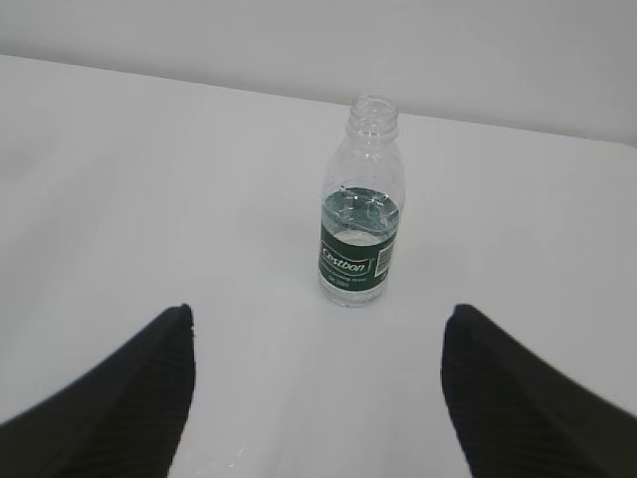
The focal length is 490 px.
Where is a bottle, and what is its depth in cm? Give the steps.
Location: (360, 205)
Edges: (322, 192), (402, 209)
Span in the image = sqrt((402 - 322)^2 + (209 - 192)^2) = 82 px
True span: about 5.6 cm
Distance from the camera = focal length * true span / span in the image = 490 * 5.6 / 82 = 33.5 cm
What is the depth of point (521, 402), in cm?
8.1
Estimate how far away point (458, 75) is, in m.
0.59
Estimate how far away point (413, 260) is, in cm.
43.9
